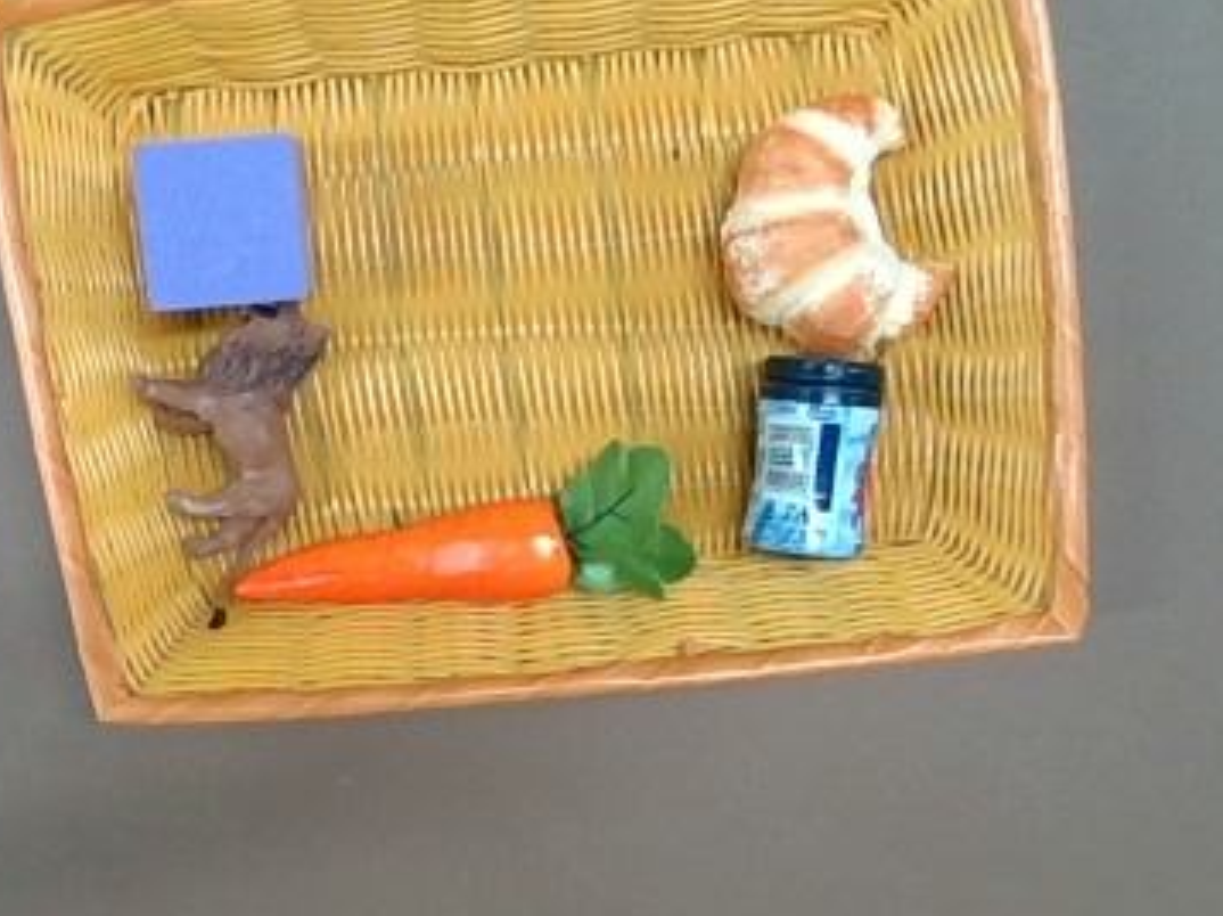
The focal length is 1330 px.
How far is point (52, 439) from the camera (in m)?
0.501
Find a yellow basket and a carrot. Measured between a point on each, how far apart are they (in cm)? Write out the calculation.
Yellow basket: at (49, 340), depth ≈ 50.3 cm
Carrot: at (411, 555), depth ≈ 54.6 cm
Offset in the image plane ≈ 15.9 cm
Depth offset = 54.6 - 50.3 = 4.3 cm
Total distance = sqrt(offset in the image plane^2 + depth offset^2) = sqrt(15.9^2 + 4.3^2) = 16.5 cm
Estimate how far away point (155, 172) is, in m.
0.485
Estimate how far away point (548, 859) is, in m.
0.585
